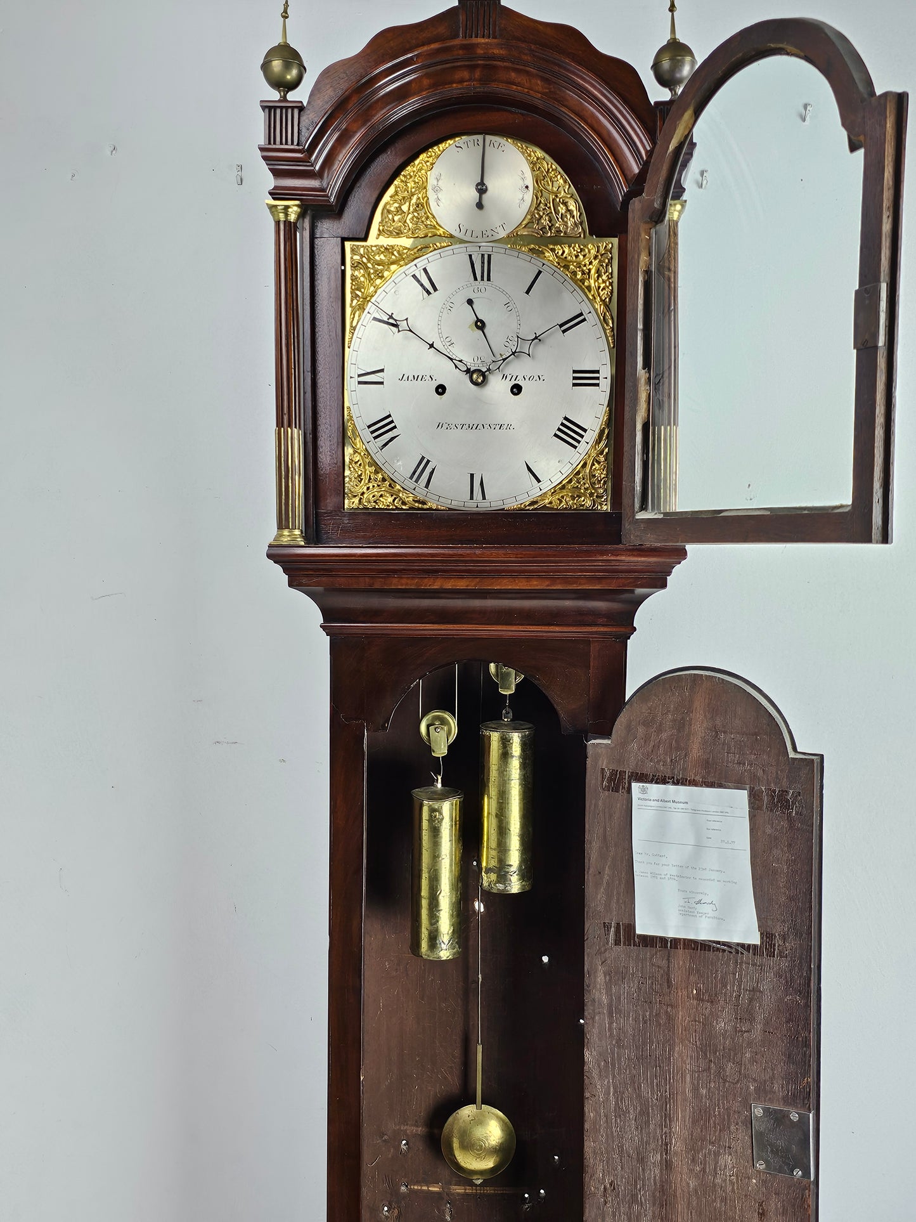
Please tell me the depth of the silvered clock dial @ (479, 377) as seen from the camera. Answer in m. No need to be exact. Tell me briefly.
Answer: It's 1.7 metres away.
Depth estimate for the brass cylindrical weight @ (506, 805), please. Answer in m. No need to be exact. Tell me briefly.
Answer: Roughly 1.8 metres.
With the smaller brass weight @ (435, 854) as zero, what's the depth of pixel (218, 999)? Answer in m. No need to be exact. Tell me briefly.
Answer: It's 0.4 metres deeper.
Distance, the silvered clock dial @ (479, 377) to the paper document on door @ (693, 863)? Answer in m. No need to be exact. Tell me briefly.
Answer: Best guess: 0.6 metres.
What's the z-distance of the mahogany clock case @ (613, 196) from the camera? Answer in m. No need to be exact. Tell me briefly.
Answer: About 1.6 metres from the camera.
